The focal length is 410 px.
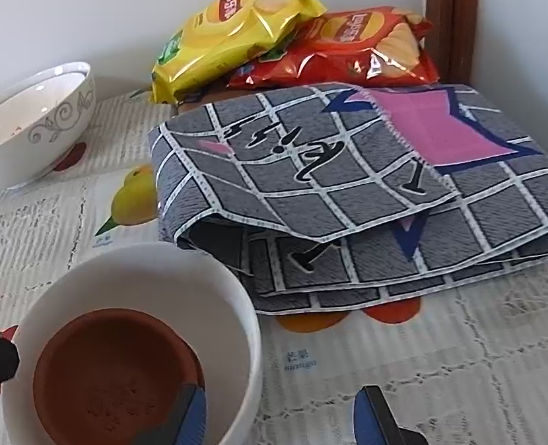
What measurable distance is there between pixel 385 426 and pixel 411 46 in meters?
0.320

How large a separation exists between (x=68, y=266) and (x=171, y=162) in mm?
118

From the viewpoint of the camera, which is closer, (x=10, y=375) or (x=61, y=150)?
(x=10, y=375)

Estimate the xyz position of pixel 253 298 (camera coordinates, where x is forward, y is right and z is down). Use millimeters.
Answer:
(206, -11, 39)

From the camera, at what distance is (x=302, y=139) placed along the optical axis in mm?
273

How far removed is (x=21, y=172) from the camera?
1.084ft

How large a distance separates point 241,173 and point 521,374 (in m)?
0.198

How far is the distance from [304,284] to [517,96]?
396 mm

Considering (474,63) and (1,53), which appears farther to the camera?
(474,63)

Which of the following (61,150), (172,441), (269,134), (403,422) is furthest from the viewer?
(61,150)

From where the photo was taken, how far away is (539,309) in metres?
0.200

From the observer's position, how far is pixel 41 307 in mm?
175

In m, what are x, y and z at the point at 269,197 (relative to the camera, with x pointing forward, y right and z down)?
(0.228, -0.003, -0.014)

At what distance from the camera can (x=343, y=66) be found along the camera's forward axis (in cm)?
34.1

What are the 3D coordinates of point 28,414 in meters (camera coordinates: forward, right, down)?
(0.141, -0.110, 0.079)

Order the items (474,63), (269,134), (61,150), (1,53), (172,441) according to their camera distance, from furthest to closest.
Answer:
(474,63), (1,53), (61,150), (269,134), (172,441)

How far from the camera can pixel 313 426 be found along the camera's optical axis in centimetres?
17.4

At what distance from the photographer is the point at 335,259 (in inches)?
8.65

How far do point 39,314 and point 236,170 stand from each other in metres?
0.139

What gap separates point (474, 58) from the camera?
479 mm

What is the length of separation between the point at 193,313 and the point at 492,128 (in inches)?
9.34

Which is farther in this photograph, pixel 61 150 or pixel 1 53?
pixel 1 53

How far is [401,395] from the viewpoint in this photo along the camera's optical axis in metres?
0.178
